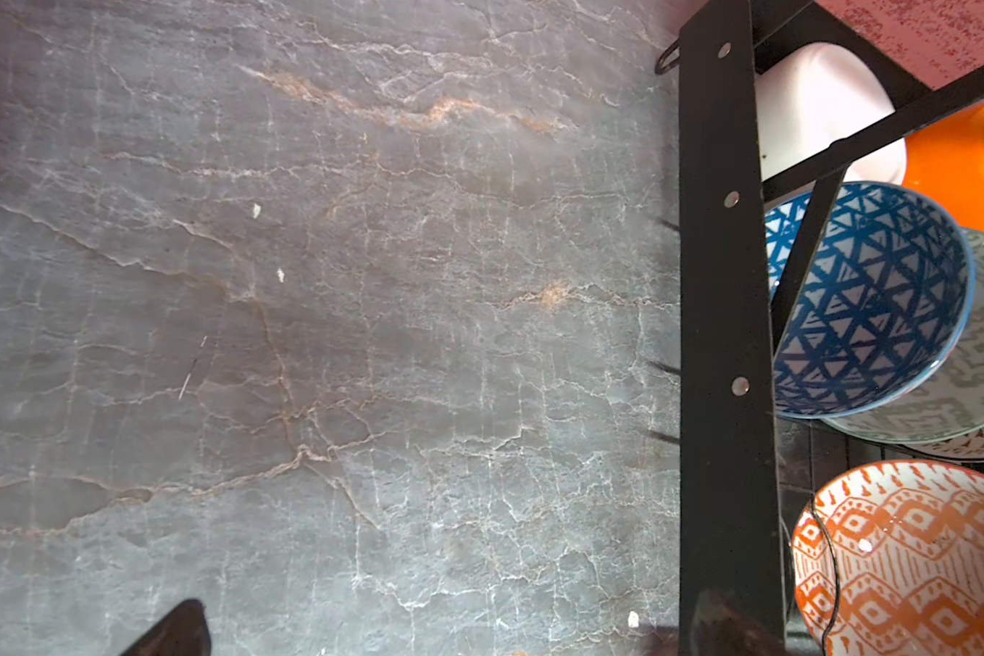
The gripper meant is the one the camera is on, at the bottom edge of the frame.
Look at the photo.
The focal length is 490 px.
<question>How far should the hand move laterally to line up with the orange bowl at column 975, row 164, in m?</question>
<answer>Something like 0.316 metres right.</answer>
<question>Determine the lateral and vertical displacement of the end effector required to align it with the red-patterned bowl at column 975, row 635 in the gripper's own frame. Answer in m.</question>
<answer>The gripper should go 0.261 metres right and 0.140 metres down.</answer>
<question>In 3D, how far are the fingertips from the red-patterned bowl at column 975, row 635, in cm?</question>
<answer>Estimated at 31.0 centimetres.</answer>
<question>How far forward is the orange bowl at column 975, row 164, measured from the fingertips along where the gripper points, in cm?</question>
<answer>Estimated 23.9 centimetres.</answer>
